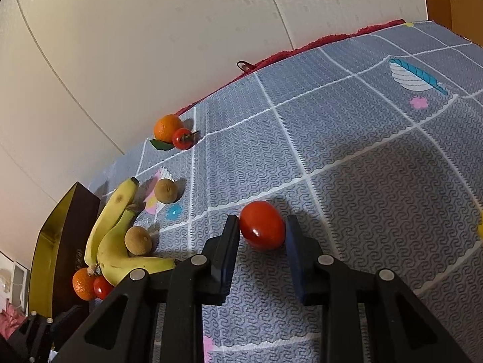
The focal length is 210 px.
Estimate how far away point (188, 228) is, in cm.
16.4
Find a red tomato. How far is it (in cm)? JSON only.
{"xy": [261, 222], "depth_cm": 11.5}
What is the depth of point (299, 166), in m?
0.16
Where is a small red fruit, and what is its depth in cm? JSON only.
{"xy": [183, 138], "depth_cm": 22.8}
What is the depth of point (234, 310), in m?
0.11
